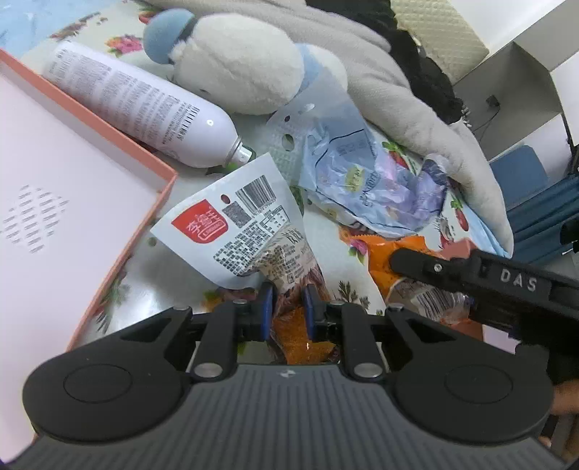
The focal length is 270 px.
Tell me how far into the scene the point at (110, 93) sits, measured from the camera. Use a full sentence. Answer: The point at (110, 93) has a depth from the camera of 16.7 cm.
Which of the point at (129, 67) or the point at (358, 360) is the shorter distance from the camera? Use a full sentence. Answer: Depth-wise, of the point at (129, 67) and the point at (358, 360), the nearer is the point at (358, 360).
In the actual world, the point at (110, 93) is how far from the point at (140, 279)? Use a full sentence. Answer: The actual distance between the point at (110, 93) and the point at (140, 279) is close to 15.5 cm.
